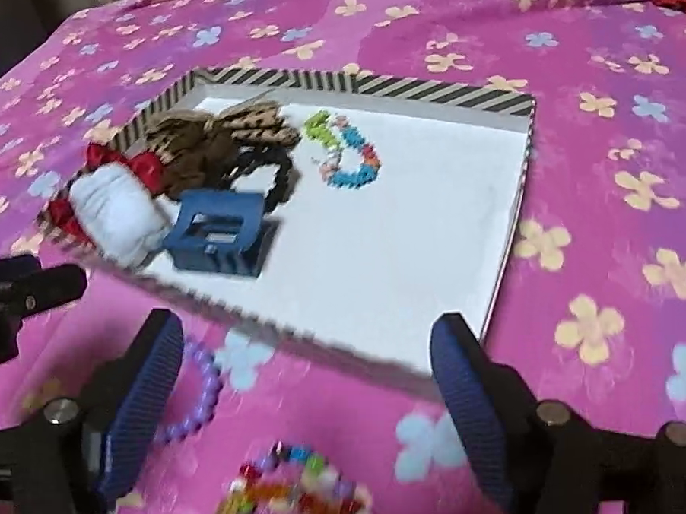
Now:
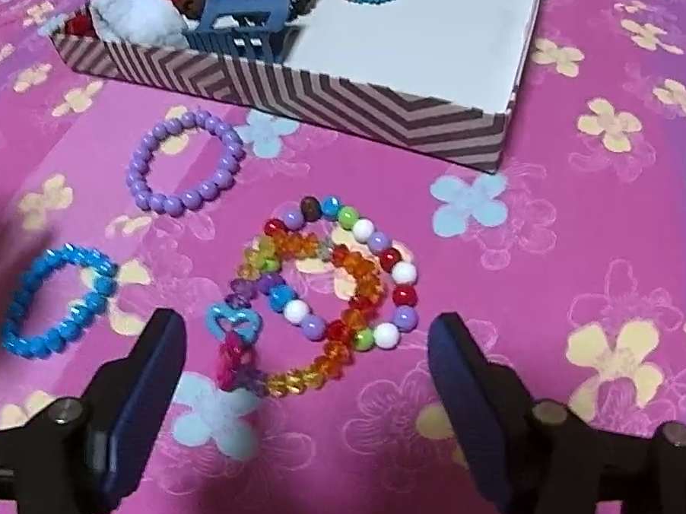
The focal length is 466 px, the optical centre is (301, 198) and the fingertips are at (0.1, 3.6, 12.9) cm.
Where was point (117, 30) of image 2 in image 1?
[96, 227]
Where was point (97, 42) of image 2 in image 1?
[79, 239]
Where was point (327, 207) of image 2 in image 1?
[297, 454]
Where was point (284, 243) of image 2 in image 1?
[257, 487]
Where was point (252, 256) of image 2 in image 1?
[228, 500]
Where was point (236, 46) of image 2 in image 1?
[211, 256]
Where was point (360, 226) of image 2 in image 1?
[326, 473]
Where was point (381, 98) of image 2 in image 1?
[343, 356]
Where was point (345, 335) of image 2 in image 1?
out of view
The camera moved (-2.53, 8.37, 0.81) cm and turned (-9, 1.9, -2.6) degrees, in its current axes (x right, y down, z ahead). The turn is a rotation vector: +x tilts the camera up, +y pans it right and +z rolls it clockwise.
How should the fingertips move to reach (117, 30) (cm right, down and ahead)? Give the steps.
Match in image 1: (96, 227)
Lens distortion: too large to triangulate
Estimated depth ~ 30.0 cm
Right of the camera ~ -13.2 cm
Down from the camera ~ -12.1 cm
From the fingertips = (right, down, depth) - fingertips = (-13.2, -12.1, 30.0) - (0.1, 3.6, 12.9) = (-13.3, -15.7, 17.1) cm
Is that point where the fingertips would close? no
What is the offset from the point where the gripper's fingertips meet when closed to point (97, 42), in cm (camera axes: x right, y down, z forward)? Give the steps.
Match in image 1: (79, 239)
Lens distortion: too large to triangulate
Estimated depth ~ 28.3 cm
Right of the camera ~ -13.9 cm
Down from the camera ~ -10.6 cm
From the fingertips = (right, down, depth) - fingertips = (-13.9, -10.6, 28.3) - (0.1, 3.6, 12.9) = (-14.0, -14.2, 15.4) cm
Is that point where the fingertips would close? no
